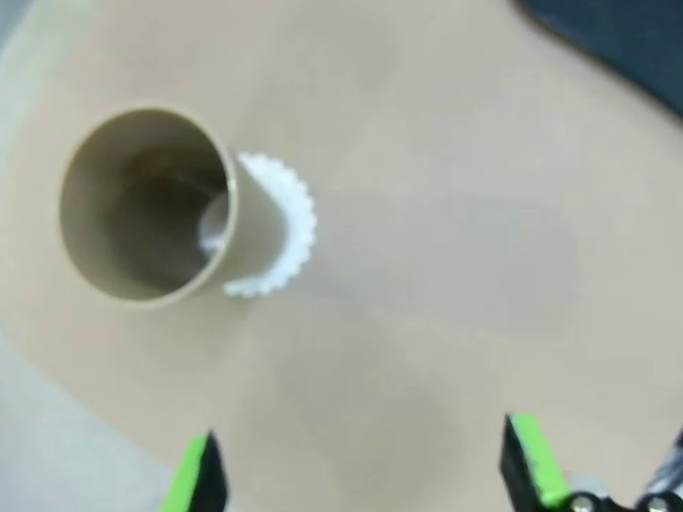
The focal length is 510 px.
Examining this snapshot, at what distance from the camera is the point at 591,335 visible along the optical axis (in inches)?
13.06

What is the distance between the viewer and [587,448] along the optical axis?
0.329 meters

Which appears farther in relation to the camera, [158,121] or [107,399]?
[107,399]

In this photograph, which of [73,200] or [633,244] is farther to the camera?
[633,244]

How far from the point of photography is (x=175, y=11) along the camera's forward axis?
36.6cm

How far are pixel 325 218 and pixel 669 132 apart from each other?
27.5 centimetres

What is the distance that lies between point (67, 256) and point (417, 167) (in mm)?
234

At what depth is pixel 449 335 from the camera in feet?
1.118

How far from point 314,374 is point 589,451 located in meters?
0.214

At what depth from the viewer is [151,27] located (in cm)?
36.7

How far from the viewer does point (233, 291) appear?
1.154 feet

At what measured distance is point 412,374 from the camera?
0.342 metres

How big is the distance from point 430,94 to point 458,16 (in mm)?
69

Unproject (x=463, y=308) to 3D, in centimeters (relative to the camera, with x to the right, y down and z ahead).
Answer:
(8.4, 3.6, 34.0)

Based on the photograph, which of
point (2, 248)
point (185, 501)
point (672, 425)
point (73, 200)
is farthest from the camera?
point (2, 248)

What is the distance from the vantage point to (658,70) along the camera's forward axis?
0.326m

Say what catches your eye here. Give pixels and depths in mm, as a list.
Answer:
- tan cup (149, 204): 284 mm

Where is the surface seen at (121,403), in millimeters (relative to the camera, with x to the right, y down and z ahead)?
(-171, 115, 360)
